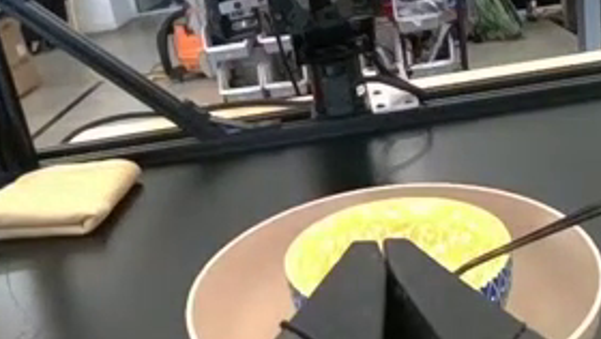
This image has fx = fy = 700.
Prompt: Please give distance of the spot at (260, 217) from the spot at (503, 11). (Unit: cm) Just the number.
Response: 319

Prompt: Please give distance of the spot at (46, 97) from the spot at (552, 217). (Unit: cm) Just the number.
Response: 352

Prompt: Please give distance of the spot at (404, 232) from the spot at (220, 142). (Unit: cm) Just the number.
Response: 40

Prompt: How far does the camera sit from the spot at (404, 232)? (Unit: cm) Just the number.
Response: 38

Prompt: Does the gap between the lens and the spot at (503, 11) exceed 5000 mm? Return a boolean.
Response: false

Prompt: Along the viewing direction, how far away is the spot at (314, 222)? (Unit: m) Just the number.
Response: 0.43

